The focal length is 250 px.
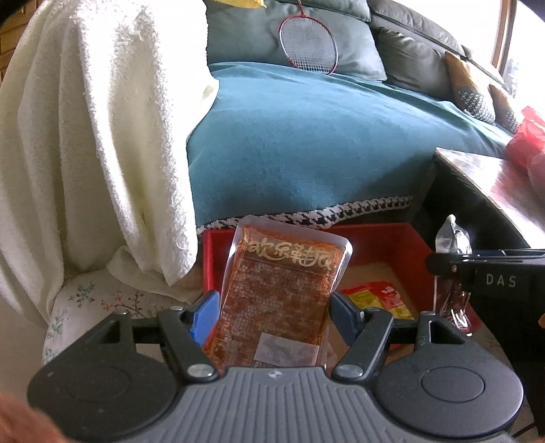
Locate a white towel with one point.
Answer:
[89, 136]

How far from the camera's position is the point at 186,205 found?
204 millimetres

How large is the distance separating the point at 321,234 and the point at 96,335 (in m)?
0.143

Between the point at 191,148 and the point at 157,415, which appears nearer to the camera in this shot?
the point at 157,415

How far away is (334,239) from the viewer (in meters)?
0.168

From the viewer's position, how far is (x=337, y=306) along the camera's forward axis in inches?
5.04

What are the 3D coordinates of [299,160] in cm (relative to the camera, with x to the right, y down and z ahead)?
(2.7, -8.0, 25.8)

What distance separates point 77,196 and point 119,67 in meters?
0.130

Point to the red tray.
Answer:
(380,234)

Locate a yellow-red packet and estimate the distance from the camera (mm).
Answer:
(374, 296), 291 mm

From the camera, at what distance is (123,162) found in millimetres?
177

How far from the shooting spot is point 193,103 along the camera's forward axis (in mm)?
263

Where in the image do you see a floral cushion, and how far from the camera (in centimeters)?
[89,300], 24.4 centimeters

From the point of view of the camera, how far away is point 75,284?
255mm

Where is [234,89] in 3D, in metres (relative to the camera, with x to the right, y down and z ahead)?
(-0.069, -0.252, 0.378)

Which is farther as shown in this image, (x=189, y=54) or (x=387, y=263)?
(x=387, y=263)

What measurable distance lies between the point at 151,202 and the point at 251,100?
0.219 m

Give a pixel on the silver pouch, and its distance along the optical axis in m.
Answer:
[451,234], 0.177 m

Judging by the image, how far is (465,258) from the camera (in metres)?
0.136

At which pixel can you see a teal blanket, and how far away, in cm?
[306, 142], 26.0 cm

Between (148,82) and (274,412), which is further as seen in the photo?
(148,82)

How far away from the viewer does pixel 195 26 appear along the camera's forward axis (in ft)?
0.637

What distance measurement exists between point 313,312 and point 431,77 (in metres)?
1.271
